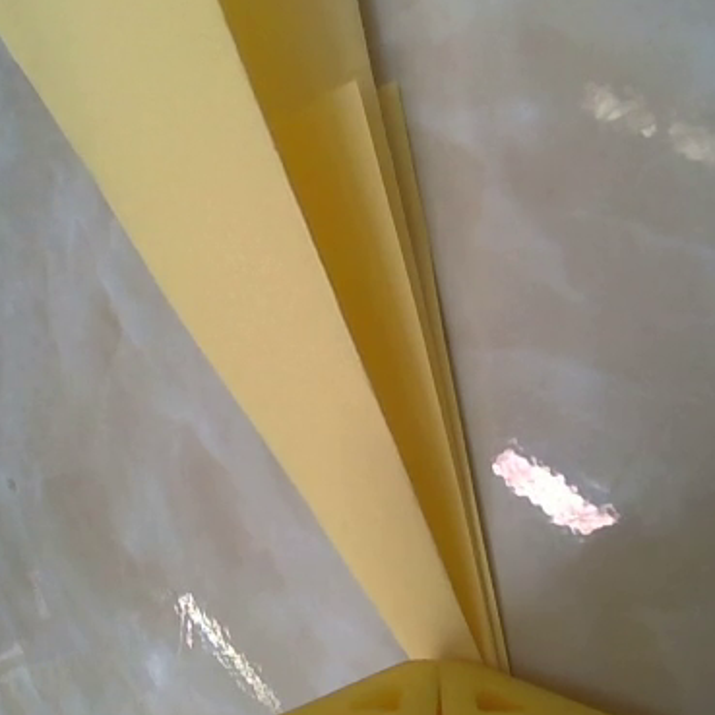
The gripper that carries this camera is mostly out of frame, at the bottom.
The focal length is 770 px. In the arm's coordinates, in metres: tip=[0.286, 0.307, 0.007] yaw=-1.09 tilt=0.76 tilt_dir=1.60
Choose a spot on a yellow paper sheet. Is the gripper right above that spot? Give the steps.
Yellow paper sheet: at (113, 24)
Where the gripper would land: (452, 696)
Offset right in the image ~ -0.050 m
Offset up in the image ~ 0.086 m
Image right, in the arm's axes = (cos(yaw), sin(yaw)) = (cos(-1.09), sin(-1.09)) = (0.462, -0.887)
Image up, in the arm's axes = (-sin(yaw), cos(yaw)) = (0.887, 0.462)
Move = offset right * image right + offset up * image up = -0.050 * (0.462, -0.887) + 0.086 * (0.887, 0.462) = (0.053, 0.084) m
Target = tip + move = (0.286, 0.307) + (0.053, 0.084) = (0.339, 0.391) m
Distance to move = sqrt(0.053**2 + 0.084**2) = 0.099 m
Lined up (within 0.02 m)? 0.099 >= 0.02, so no
